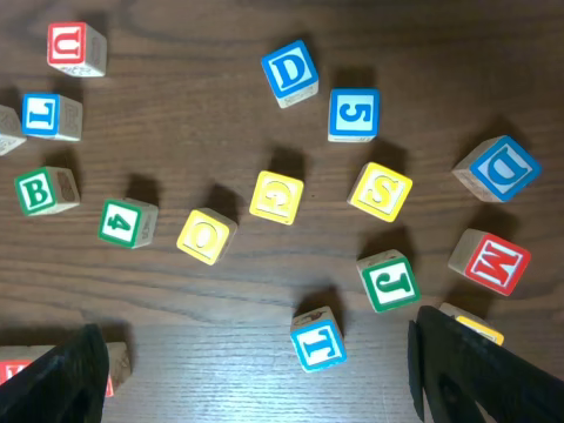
Prompt: With pixel rows counted downward from the top edge, which has the smaller row number, the yellow cube @ 382,188 or the blue-lettered cube @ 316,334?
Response: the yellow cube

Prompt: If the picture stays fixed, which way must the frame move to put the yellow cube @ 382,188 in the centre, left or right?
Response: right

